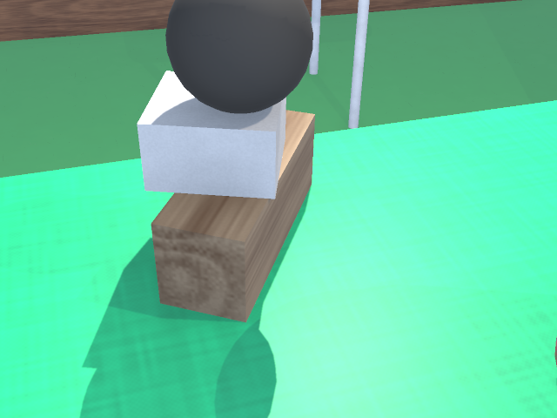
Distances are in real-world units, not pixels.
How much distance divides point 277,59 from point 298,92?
1.964 m

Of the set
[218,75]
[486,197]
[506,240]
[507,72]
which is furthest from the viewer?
[507,72]

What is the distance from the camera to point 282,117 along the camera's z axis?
22.2 cm

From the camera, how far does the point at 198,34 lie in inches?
7.15

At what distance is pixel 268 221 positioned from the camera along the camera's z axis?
0.717 ft

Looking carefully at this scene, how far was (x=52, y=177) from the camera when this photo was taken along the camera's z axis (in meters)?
0.280

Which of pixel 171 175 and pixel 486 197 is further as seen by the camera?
pixel 486 197

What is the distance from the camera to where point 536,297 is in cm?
22.5

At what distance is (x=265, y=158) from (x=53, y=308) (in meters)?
0.083

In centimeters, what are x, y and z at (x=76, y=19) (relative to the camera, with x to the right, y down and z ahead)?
(-72.5, -67.8, 245.5)

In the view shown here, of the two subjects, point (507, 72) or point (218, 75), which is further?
point (507, 72)

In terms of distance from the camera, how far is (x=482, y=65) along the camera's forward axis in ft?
7.587

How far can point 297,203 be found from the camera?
0.257m

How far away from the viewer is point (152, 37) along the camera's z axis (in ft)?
8.130

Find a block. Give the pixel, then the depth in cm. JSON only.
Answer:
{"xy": [209, 145], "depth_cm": 20.4}

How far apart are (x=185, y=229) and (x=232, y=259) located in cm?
1.6

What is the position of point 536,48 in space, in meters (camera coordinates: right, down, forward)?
(0.921, -0.573, 2.447)

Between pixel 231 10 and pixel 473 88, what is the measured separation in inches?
83.01
